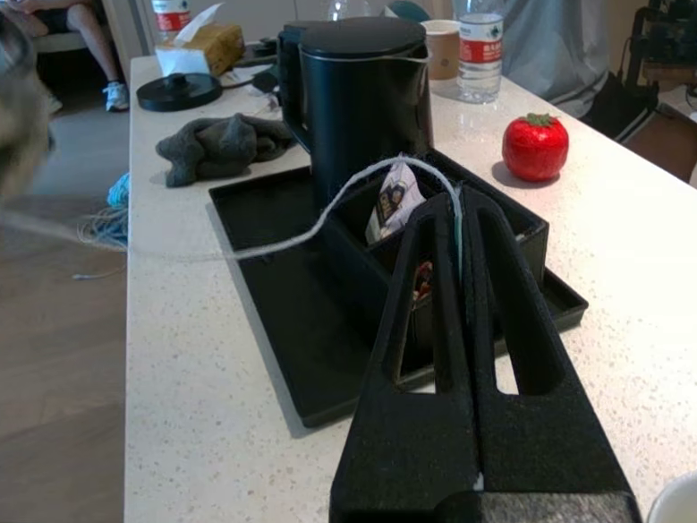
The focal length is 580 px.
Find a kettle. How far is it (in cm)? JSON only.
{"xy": [352, 61], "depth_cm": 50.6}
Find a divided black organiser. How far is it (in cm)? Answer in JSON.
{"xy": [319, 282], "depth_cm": 53.9}
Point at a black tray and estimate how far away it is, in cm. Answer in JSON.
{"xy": [316, 325], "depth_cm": 48.7}
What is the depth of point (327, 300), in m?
0.514
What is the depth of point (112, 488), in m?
1.289
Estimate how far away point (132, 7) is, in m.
2.154
